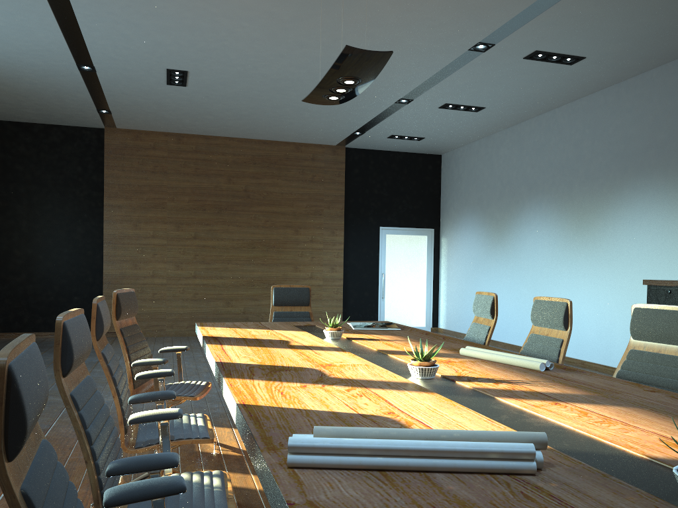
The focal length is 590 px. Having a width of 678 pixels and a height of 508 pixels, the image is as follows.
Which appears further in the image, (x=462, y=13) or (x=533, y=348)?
(x=462, y=13)

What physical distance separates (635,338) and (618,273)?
453cm

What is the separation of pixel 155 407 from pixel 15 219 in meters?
6.47

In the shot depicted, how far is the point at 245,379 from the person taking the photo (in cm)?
256

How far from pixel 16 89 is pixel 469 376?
8.08 m

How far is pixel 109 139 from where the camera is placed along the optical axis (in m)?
10.3

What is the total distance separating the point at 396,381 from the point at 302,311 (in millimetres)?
3280

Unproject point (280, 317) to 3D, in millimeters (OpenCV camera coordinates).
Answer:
(-570, 351, 5707)

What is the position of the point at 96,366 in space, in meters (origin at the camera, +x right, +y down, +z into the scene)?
(-3.08, 1.08, 7.46)

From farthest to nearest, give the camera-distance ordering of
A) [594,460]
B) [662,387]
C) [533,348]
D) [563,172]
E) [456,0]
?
[563,172] > [456,0] > [533,348] > [662,387] > [594,460]

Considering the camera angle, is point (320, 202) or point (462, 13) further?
point (320, 202)

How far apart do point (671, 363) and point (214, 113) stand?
7.85m

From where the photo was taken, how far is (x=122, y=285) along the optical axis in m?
10.4

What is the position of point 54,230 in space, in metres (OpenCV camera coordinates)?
(-4.95, -0.88, 10.21)

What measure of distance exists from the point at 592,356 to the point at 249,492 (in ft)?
19.5

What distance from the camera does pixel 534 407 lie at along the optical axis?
212cm

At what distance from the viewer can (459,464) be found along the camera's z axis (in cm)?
141

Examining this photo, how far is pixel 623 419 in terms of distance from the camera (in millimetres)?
1972

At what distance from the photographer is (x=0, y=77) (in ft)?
25.1

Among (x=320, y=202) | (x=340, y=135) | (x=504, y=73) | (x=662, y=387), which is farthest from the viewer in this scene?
(x=320, y=202)

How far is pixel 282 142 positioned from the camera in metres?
11.2

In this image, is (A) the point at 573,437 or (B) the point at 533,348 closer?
(A) the point at 573,437

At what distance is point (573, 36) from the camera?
19.7ft
